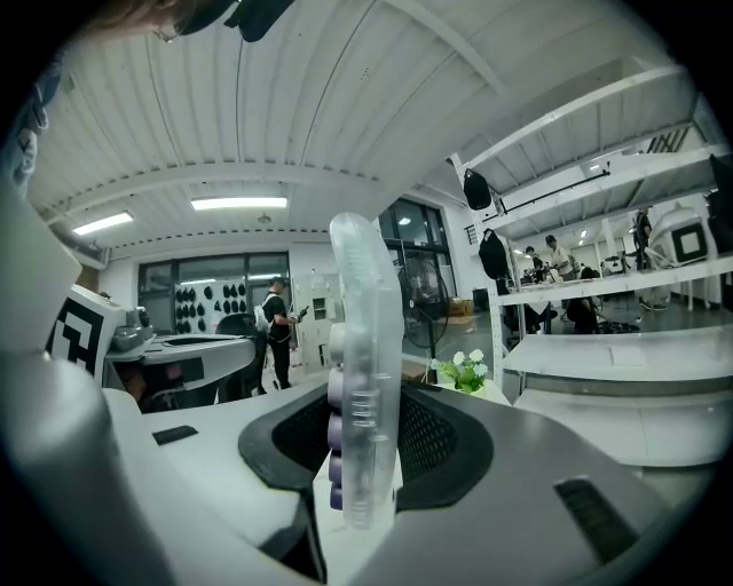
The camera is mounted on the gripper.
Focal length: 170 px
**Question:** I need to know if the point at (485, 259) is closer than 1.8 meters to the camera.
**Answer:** Yep.

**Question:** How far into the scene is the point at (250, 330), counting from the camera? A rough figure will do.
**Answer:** The depth is 95 centimeters.

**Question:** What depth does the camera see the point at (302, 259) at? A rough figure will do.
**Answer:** Depth: 358 centimeters.

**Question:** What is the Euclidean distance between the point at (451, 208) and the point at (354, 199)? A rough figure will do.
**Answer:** Around 582 centimeters.

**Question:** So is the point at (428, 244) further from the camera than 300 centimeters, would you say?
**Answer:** Yep.

